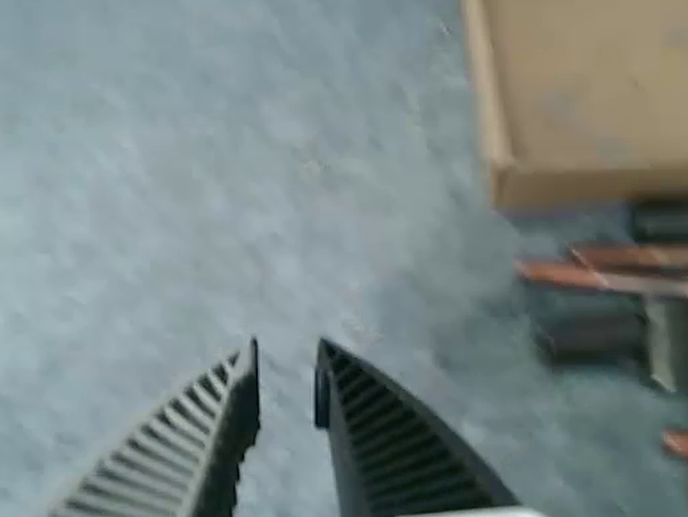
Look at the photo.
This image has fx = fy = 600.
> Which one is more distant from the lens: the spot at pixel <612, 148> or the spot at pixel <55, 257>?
spot at pixel <55, 257>
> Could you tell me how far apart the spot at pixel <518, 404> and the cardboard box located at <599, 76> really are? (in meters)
0.137
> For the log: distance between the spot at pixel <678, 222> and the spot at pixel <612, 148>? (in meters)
0.038
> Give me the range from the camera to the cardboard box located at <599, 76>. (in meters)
0.252
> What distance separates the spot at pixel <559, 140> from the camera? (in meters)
0.245
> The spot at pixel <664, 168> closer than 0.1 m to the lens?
Nope
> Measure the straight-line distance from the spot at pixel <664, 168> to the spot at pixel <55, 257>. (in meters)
0.259
